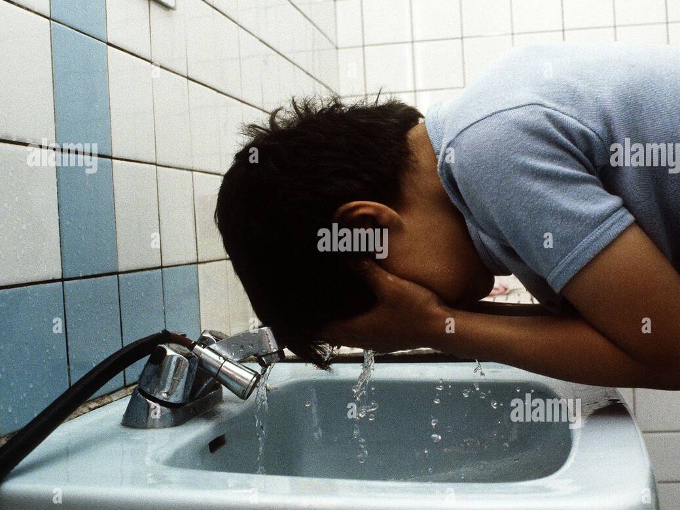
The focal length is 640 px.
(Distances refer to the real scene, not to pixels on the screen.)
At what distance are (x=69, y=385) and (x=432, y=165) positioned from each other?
403 mm

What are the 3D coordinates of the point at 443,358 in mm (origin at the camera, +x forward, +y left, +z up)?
(869, -142, -142)

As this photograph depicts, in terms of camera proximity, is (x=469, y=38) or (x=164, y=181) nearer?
(x=164, y=181)

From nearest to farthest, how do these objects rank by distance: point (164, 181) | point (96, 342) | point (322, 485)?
1. point (322, 485)
2. point (96, 342)
3. point (164, 181)

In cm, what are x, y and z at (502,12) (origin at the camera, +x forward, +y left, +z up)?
(165, -42, 62)

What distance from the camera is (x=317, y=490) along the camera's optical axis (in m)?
0.43

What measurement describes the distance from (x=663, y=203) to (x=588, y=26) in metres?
1.27

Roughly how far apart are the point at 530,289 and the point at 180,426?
1.19 ft

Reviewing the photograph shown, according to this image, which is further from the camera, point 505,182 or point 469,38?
point 469,38

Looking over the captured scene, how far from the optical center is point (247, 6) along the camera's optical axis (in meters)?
1.09

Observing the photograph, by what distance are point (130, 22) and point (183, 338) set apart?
0.36 m

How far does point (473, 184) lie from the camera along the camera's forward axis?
0.50 m

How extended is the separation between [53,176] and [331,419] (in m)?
0.43

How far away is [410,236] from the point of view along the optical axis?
577mm

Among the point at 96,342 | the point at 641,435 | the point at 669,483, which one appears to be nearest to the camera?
the point at 641,435

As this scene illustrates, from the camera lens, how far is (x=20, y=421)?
55 centimetres

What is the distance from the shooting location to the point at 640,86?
1.70 feet

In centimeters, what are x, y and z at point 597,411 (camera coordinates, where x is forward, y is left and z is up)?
(61, -25, -15)

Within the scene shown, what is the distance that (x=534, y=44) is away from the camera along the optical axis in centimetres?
58

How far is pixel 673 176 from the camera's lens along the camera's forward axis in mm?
517

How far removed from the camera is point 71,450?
0.54 m

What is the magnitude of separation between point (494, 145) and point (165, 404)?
1.28ft

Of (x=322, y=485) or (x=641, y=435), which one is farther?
(x=641, y=435)
